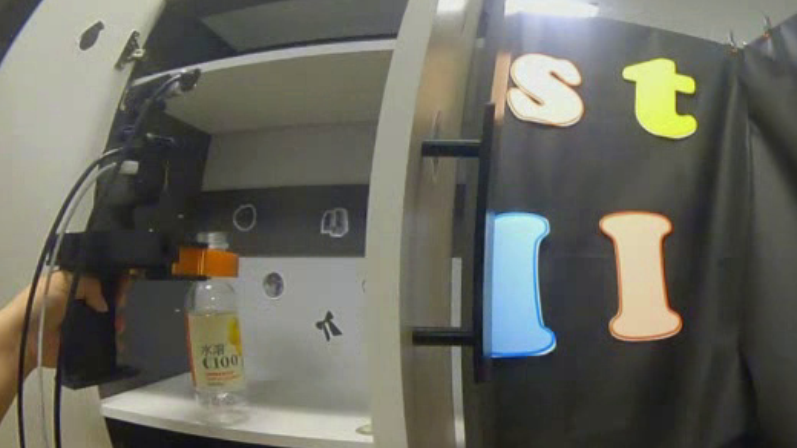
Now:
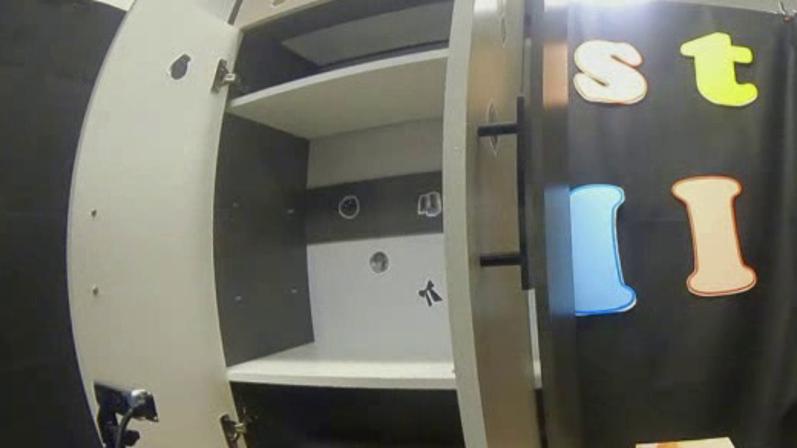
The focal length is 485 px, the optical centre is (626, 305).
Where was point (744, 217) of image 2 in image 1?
[672, 257]
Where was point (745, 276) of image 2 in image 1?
[670, 322]
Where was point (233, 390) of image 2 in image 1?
[109, 427]
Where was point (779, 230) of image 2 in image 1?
[707, 273]
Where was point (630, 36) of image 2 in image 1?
[572, 53]
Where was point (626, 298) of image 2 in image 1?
[545, 340]
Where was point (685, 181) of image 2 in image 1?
[614, 216]
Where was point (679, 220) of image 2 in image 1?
[605, 257]
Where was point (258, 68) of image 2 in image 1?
[169, 44]
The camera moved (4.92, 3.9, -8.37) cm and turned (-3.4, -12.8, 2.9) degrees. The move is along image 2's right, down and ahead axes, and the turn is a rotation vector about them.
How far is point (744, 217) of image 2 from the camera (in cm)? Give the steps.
Same point in image 1: (672, 257)
Lens distortion: too large to triangulate
Depth by eye ~ 109.0 cm
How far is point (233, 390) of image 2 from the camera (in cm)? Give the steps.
Same point in image 1: (109, 427)
Lens distortion: too large to triangulate
Depth by eye ~ 56.5 cm
